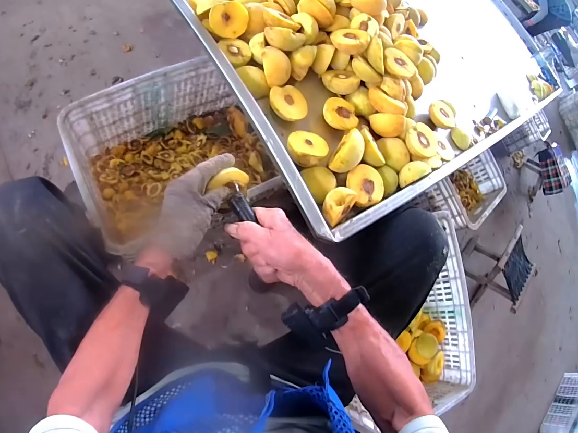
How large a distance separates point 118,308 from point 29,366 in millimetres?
605

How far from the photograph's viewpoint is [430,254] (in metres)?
0.46

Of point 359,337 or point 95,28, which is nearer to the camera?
point 359,337

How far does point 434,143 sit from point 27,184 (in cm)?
68.6

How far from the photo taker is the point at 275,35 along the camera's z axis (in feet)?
1.60

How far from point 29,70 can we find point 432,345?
1.57m

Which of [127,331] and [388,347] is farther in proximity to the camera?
[388,347]

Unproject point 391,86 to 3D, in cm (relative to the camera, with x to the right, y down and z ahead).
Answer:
(20.5, -24.6, 55.9)

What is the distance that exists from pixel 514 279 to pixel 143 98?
1.30m

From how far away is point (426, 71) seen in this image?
685 mm

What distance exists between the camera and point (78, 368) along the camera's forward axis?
25.6cm

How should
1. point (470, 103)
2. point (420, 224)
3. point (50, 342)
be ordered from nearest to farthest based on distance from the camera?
1. point (50, 342)
2. point (420, 224)
3. point (470, 103)

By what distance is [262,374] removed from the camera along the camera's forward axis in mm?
401

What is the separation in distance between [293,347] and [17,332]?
0.73 meters

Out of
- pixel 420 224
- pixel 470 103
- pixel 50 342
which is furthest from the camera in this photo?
pixel 470 103

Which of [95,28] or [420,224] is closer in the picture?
[420,224]

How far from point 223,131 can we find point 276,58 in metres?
0.45

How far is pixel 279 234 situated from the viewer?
1.291 ft

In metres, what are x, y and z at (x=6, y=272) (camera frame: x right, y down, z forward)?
(-0.320, 0.061, 0.257)

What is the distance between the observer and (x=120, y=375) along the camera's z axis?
29.4cm

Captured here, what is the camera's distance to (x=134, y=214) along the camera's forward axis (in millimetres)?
719

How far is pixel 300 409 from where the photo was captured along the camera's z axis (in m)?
0.34

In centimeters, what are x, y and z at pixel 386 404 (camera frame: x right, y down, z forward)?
(13.2, 22.5, 33.4)
